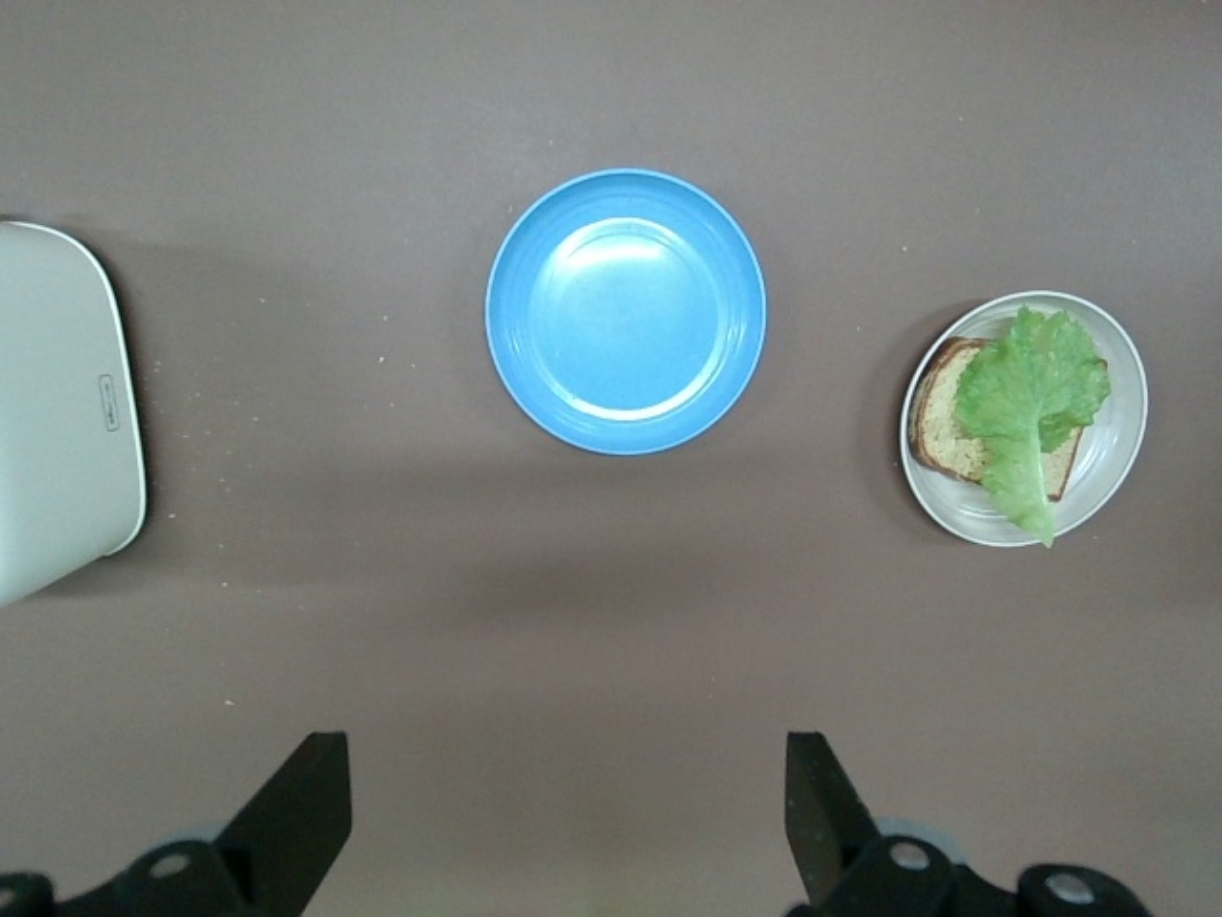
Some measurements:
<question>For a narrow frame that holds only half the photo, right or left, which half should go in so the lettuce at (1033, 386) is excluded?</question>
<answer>left</answer>
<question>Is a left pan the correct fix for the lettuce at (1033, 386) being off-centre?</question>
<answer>no</answer>
